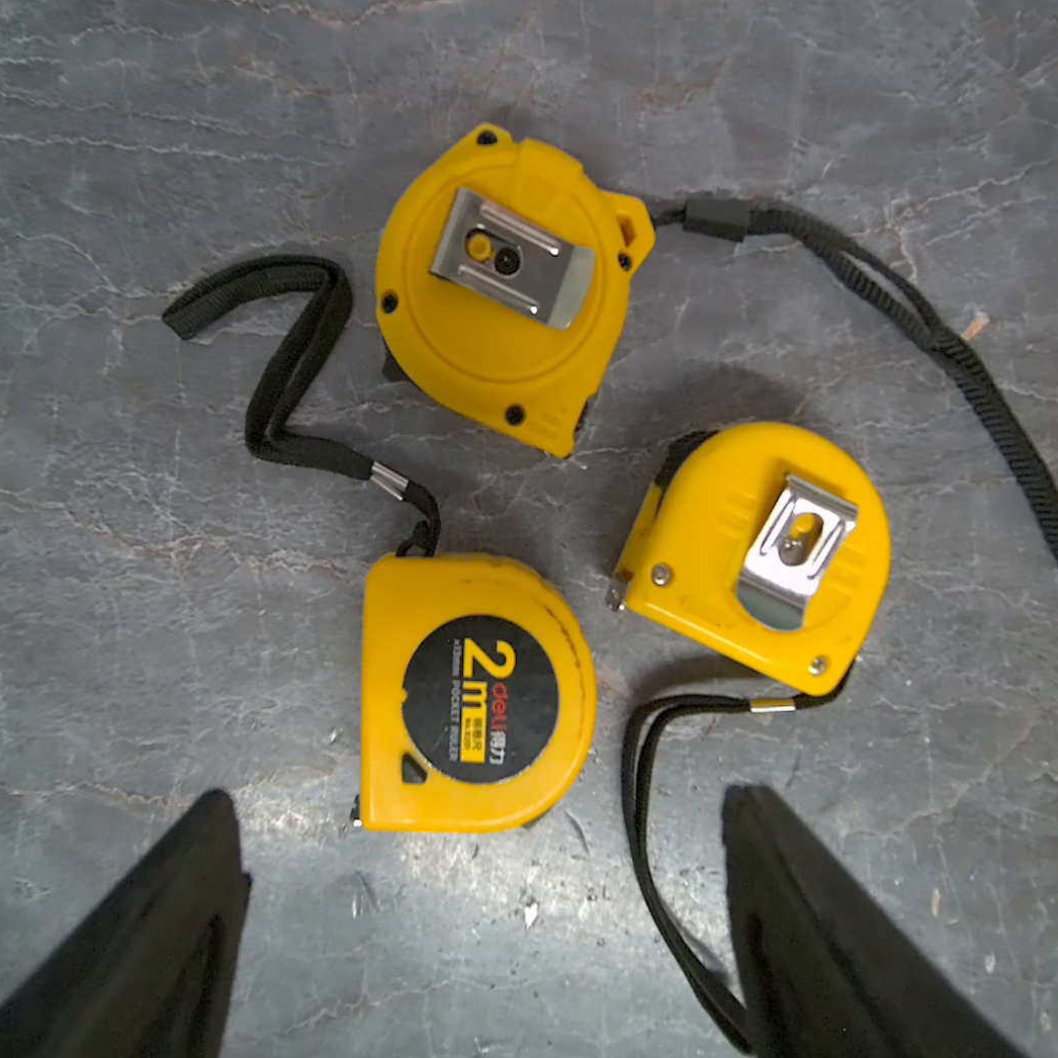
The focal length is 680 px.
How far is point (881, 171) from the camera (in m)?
0.183
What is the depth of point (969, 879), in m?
0.184
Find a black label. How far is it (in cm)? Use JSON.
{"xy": [481, 689], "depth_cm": 15.4}
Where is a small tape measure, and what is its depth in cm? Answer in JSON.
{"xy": [515, 251], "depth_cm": 15.1}
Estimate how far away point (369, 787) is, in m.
0.153
